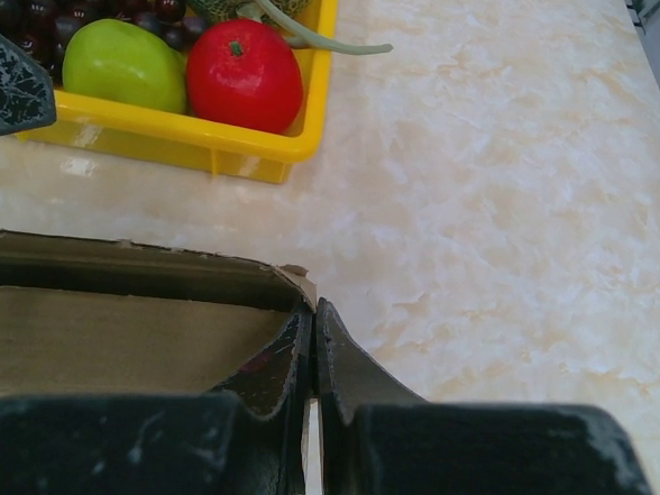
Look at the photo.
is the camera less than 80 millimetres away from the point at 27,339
No.
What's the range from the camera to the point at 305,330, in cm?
About 11.4 centimetres.
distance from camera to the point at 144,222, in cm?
About 28.7 centimetres.
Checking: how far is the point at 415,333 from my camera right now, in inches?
About 11.6 inches.
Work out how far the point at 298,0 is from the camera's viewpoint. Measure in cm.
About 31.1 centimetres.
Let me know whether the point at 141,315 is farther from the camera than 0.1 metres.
Yes.
